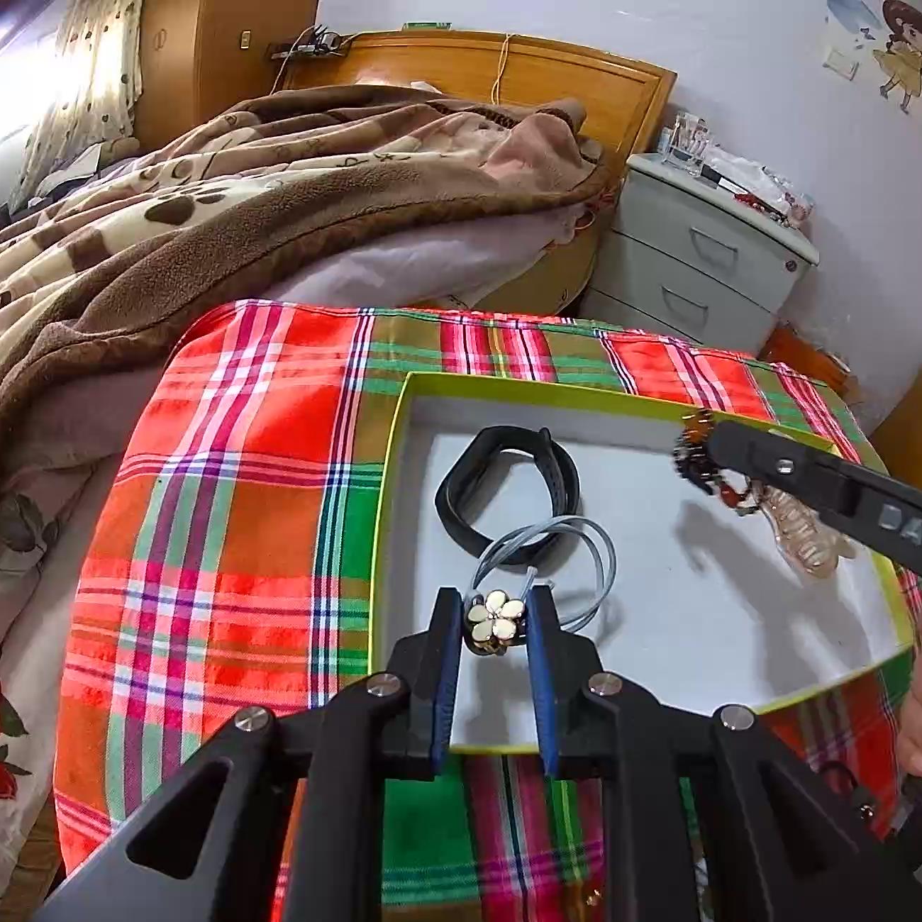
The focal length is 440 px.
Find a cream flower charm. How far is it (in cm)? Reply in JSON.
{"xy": [491, 619], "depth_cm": 12.4}
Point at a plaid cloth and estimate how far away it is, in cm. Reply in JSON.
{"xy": [228, 574], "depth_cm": 14.6}
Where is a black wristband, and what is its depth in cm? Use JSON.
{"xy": [559, 471], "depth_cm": 18.5}
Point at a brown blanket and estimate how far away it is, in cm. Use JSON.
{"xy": [180, 222], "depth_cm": 40.0}
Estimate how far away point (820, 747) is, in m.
0.14
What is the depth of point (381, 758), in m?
0.06
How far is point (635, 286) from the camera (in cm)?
77.7
